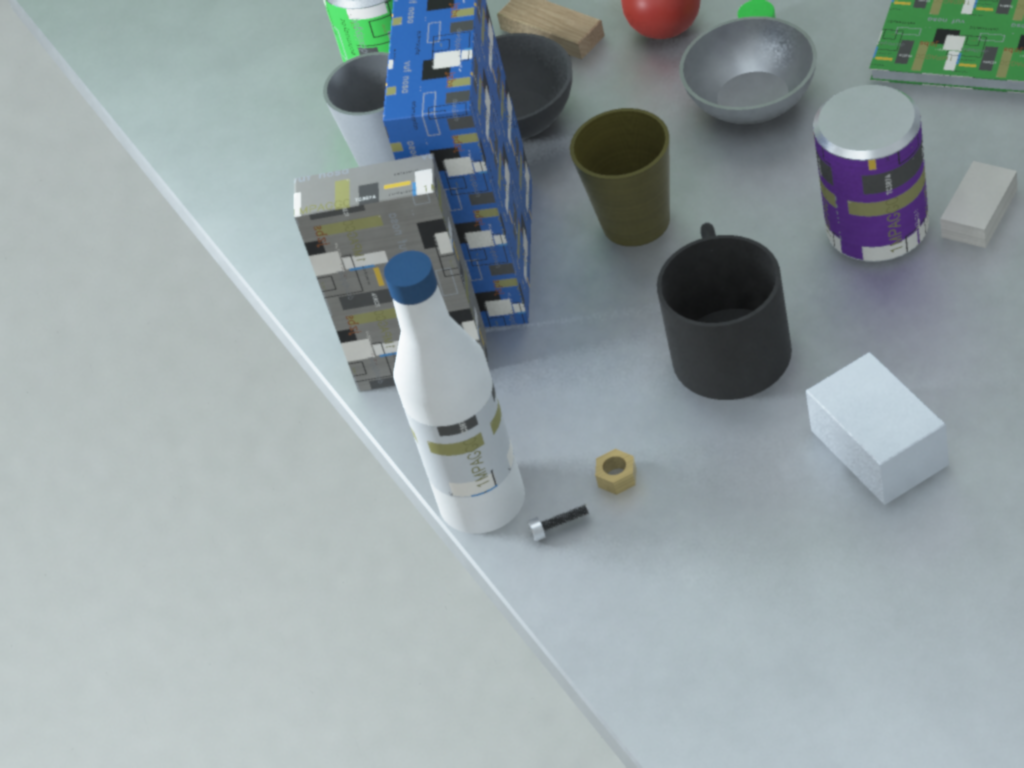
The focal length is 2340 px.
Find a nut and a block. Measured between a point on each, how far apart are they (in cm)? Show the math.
Nut: at (611, 464), depth: about 159.1 cm
Block: at (979, 204), depth: about 166.5 cm
Gap in the image plane: about 32.2 cm
Depth gap = 166.5 - 159.1 = 7.4 cm
Straight-line distance = sqrt(gap in the image plane^2 + depth gap^2) = sqrt(32.2^2 + 7.4^2) = 33.0 cm
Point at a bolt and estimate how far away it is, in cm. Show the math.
Pixel: (555, 521)
Opposite edges: (531, 531), (587, 508)
Span in pixels = sqrt((587 - 531)^2 + (531 - 508)^2) = 61 px
Actual span: about 4.1 cm
Depth = focal length * actual span / span in pixels = 2340 * 4.1 / 61 = 157.3 cm
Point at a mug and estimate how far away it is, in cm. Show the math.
Pixel: (719, 295)
Opposite edges: (710, 223), (736, 398)
Span in pixels = sqrt((736 - 710)^2 + (398 - 223)^2) = 177 px
Actual span: about 12.5 cm
Depth = focal length * actual span / span in pixels = 2340 * 12.5 / 177 = 165.3 cm
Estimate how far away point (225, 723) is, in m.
2.50
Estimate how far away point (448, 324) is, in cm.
146.1
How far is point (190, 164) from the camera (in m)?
1.88
